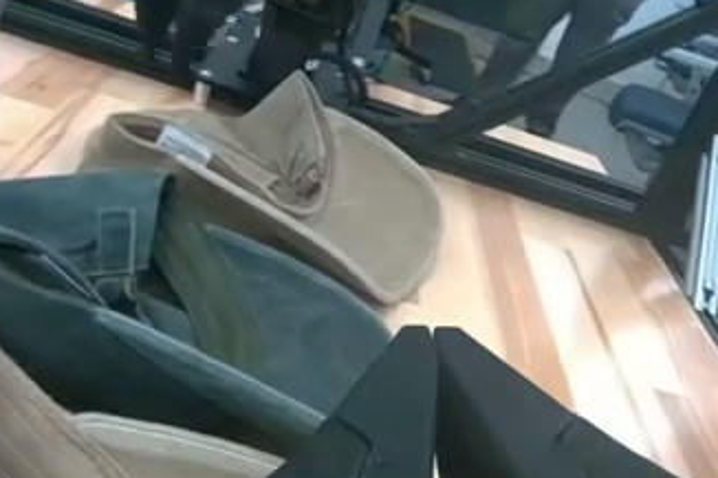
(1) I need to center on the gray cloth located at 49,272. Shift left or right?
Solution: left
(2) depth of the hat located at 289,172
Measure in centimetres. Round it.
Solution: 52 centimeters
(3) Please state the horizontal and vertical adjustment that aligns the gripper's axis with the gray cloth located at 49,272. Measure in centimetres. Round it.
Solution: 11 centimeters left, then 3 centimeters down
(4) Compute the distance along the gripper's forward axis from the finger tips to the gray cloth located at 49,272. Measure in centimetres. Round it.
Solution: 10 centimeters
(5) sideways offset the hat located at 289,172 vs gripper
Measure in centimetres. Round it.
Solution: 7 centimeters left
